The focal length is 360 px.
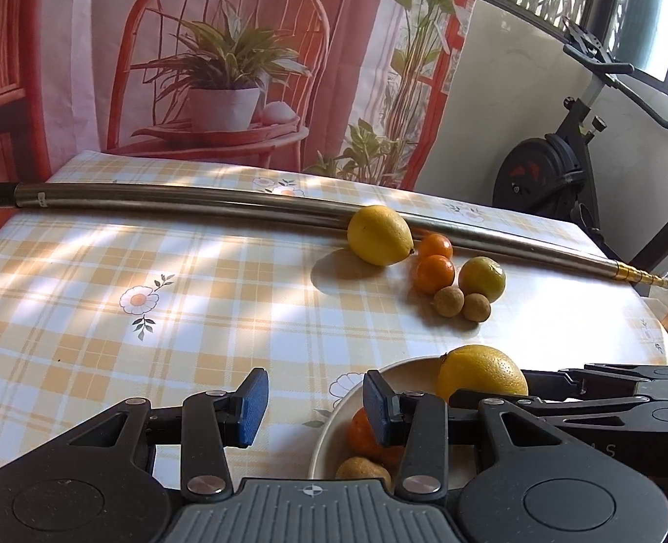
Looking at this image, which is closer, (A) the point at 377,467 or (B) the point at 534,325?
(A) the point at 377,467

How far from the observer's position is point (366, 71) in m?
0.76

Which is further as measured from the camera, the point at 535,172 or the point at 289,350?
the point at 535,172

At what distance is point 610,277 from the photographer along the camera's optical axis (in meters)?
0.48

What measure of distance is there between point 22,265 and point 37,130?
0.965ft

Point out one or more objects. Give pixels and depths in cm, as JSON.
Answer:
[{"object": "metal pole", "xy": [183, 197], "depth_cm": 34.0}, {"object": "small brown fruit", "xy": [361, 467], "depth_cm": 16.1}]

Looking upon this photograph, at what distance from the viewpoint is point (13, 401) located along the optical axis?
15.6 cm

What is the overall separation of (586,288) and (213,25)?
702mm

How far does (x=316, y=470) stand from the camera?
163 mm

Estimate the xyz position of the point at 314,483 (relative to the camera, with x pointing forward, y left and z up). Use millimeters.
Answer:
(59, 3, -39)

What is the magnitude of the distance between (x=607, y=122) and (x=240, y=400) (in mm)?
1630

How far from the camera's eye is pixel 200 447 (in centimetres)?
6.9

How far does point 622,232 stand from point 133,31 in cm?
153.6

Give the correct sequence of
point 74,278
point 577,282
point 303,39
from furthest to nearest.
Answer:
point 303,39 > point 577,282 > point 74,278

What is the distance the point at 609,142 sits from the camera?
42.53 inches

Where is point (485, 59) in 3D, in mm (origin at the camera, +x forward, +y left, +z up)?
(1225, -630, 873)

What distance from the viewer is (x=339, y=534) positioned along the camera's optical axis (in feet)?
0.15

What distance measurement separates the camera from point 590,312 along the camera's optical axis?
389 millimetres
